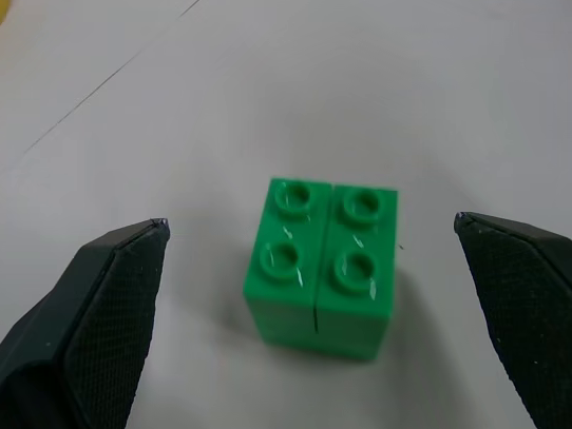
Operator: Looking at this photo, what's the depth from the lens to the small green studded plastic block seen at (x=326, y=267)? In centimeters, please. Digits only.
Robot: 9.0
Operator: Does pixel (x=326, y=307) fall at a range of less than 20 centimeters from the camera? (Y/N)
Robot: Y
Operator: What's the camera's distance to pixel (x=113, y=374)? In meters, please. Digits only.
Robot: 0.068
